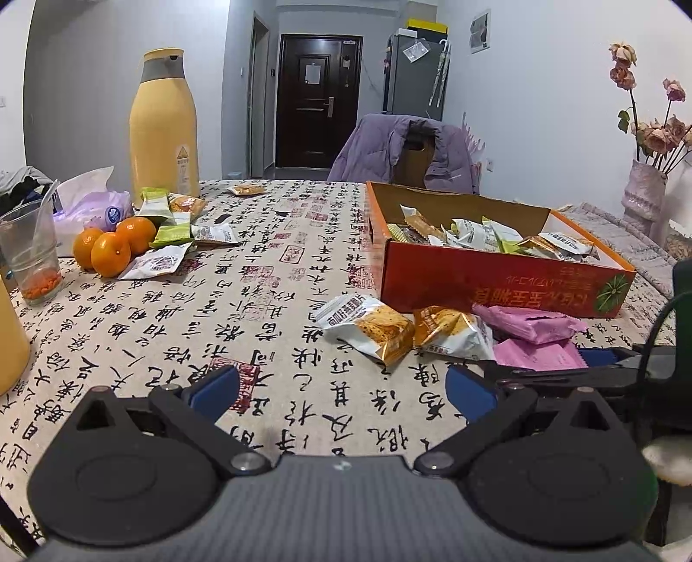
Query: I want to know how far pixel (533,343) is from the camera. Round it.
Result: 23 cm.
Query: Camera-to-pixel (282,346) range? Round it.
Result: 24 cm.
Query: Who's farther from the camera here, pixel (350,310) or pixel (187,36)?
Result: Pixel (187,36).
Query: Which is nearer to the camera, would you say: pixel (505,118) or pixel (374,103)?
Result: Pixel (505,118).
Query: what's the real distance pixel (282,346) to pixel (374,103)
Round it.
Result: 479 cm.
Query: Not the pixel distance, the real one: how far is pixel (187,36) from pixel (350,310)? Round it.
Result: 296 cm.
